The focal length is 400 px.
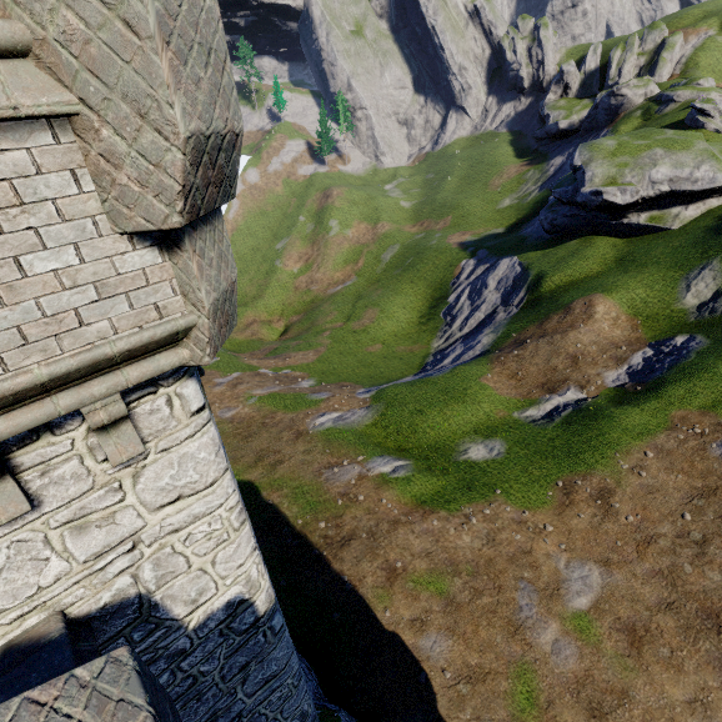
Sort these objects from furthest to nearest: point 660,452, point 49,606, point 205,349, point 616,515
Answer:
point 660,452 > point 616,515 > point 49,606 > point 205,349

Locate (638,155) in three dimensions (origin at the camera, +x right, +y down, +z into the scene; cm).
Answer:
(2222, -1649, 3247)

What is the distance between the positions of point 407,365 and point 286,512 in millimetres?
21241

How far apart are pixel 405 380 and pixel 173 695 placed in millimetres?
27761

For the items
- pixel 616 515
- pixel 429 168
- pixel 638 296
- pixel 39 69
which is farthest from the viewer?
pixel 429 168

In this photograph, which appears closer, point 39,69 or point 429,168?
point 39,69

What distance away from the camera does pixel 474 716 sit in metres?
12.4

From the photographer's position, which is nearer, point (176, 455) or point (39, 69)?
point (39, 69)

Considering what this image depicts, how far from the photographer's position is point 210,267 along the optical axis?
143 inches

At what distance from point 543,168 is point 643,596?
58.3 meters

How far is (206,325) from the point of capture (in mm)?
3669

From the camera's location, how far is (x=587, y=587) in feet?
50.2

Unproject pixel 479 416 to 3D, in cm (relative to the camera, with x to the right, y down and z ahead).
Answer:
(726, 342, 2496)

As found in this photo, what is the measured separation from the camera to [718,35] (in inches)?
2057

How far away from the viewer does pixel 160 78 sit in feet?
8.15

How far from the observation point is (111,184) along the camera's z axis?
2825 mm

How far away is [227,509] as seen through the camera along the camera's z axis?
5.38 metres

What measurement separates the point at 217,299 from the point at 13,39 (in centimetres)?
211

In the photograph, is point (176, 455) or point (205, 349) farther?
point (176, 455)

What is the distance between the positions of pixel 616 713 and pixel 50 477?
16553mm

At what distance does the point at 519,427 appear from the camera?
23303mm

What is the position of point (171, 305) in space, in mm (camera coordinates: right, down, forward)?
(-1678, -494, 3487)

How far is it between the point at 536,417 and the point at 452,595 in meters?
12.1
